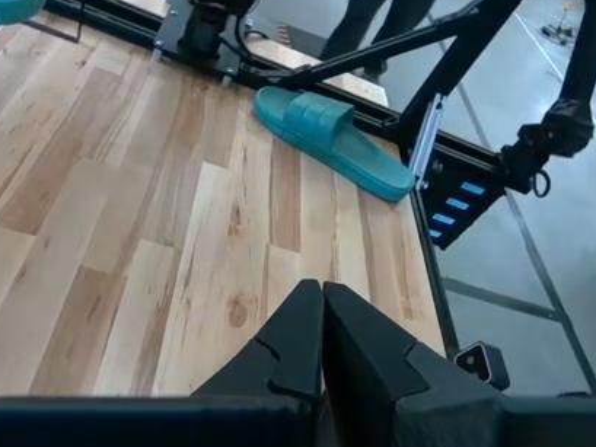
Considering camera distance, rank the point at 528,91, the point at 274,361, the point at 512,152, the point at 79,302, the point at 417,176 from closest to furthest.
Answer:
1. the point at 274,361
2. the point at 79,302
3. the point at 417,176
4. the point at 512,152
5. the point at 528,91

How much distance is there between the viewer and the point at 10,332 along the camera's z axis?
0.359 metres

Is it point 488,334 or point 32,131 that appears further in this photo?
point 488,334

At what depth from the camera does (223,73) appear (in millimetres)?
692

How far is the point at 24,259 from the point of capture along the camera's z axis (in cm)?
40.0

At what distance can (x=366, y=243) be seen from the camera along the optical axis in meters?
0.610

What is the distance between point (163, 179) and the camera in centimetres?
53.0

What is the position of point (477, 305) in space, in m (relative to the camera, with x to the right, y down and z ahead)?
(0.727, 0.332, 1.933)

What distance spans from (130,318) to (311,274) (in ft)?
0.677

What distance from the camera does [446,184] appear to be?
0.873m

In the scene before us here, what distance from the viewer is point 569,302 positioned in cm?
222.3

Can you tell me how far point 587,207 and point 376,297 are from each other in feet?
9.795

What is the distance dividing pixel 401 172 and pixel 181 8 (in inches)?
15.80

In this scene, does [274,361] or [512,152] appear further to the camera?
[512,152]

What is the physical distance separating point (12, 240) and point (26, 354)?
0.359 ft

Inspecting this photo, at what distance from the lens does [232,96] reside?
693 millimetres

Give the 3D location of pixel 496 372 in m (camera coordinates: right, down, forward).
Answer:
(0.208, 0.157, 0.500)

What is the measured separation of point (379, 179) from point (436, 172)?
0.764ft

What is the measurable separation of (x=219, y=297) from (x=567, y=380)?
1.878 meters

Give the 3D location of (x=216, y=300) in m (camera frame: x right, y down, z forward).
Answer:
(-0.080, 0.075, 0.459)

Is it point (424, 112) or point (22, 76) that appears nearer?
point (22, 76)

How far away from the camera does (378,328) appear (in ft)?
0.261

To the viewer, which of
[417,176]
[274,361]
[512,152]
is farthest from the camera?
[512,152]
